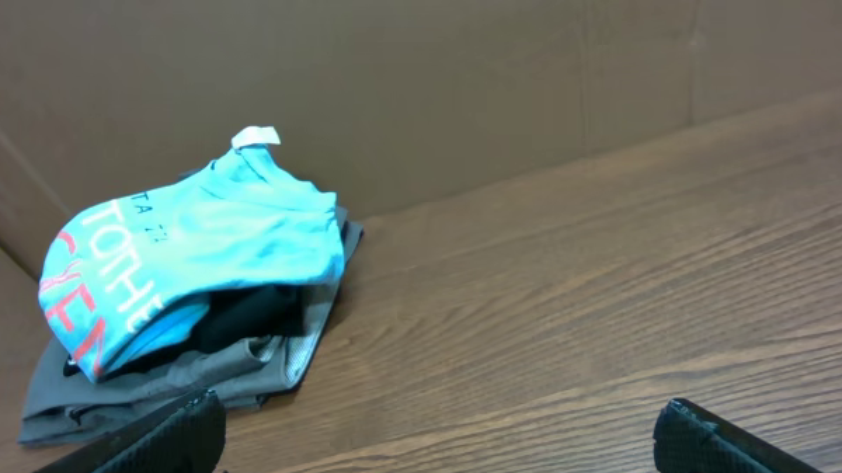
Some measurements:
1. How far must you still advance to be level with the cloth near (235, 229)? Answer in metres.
Still 0.286 metres.
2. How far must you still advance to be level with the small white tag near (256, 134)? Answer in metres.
Still 0.394 metres.
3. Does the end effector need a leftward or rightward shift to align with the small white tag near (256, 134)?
Left for the small white tag near (256, 134).
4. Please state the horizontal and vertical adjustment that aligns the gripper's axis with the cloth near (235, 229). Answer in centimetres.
Move 17.8 centimetres left and 7.9 centimetres down.
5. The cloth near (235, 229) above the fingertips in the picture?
Yes.
